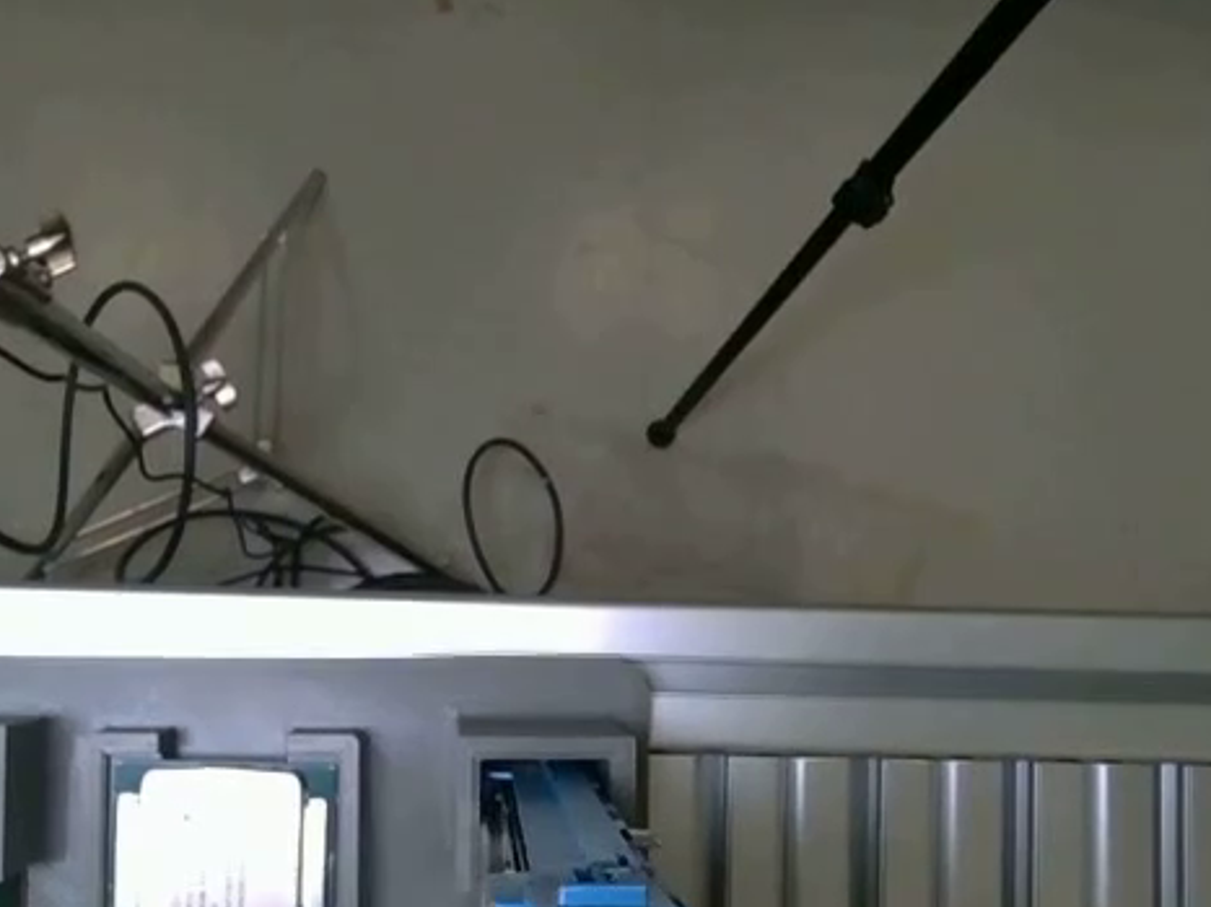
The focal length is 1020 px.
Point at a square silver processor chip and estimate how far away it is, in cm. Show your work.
Location: (211, 833)
Edges: (118, 856), (300, 861)
Size in the image = sqrt((300 - 118)**2 + (861 - 856)**2) = 182 px
Physical size ~ 4.3 cm
Depth = focal length * physical size / size in the image = 1020 * 4.3 / 182 = 24.1 cm
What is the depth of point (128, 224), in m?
1.124
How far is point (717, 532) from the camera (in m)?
1.120
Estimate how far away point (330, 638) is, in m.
0.258
